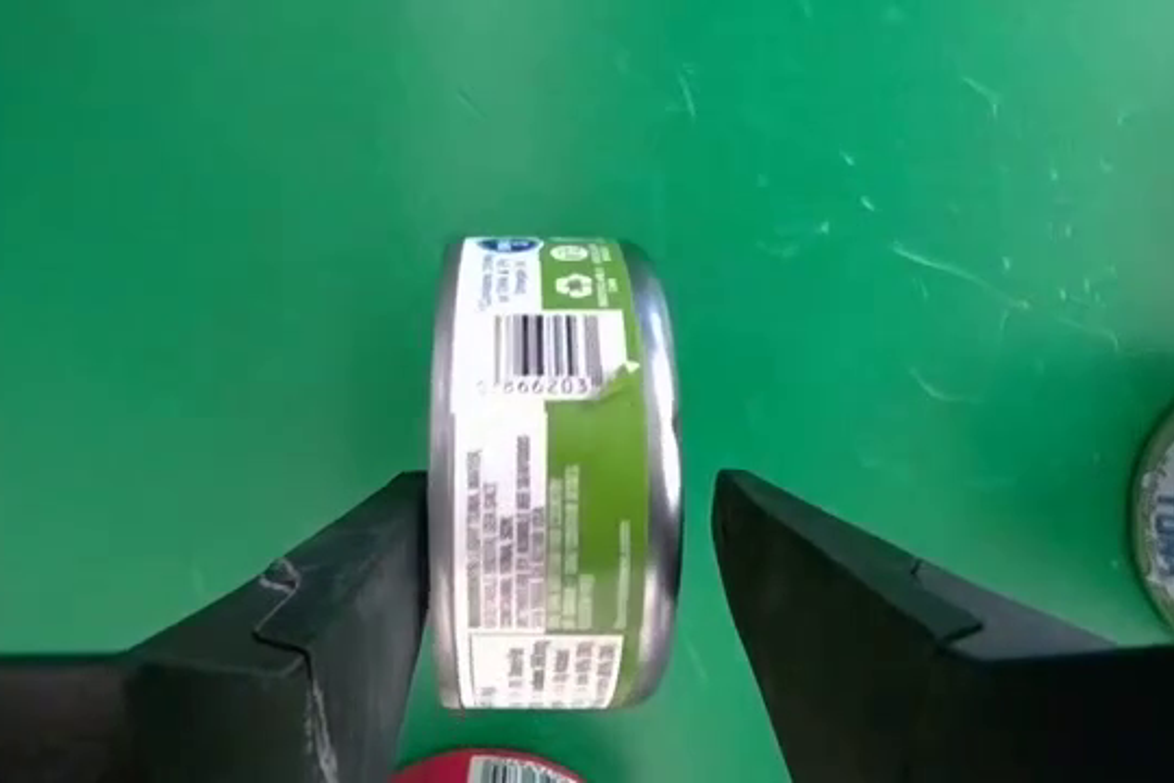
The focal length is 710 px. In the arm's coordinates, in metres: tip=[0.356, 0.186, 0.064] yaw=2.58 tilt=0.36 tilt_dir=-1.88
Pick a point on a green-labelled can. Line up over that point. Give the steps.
Green-labelled can: pixel (555, 470)
Going straight down, the gripper lands at: (590, 507)
Error right in the image ≈ -0.005 m
Error up in the image ≈ 0.008 m
Image right, in the arm's axes = (cos(yaw), sin(yaw)) = (cos(2.58), sin(2.58)) = (-0.846, 0.533)
Image up, in the arm's axes = (-sin(yaw), cos(yaw)) = (-0.533, -0.846)
Move = error right × image right + error up × image up = -0.005 × (-0.846, 0.533) + 0.008 × (-0.533, -0.846) = (0.000, -0.009) m
New position = tip + move = (0.356, 0.186) + (0.000, -0.009) = (0.356, 0.177) m
Distance to move = √(0.000² + (-0.009)²) = 0.009 m
Lined up already (within 0.02 m)? 0.009 < 0.02, so yes
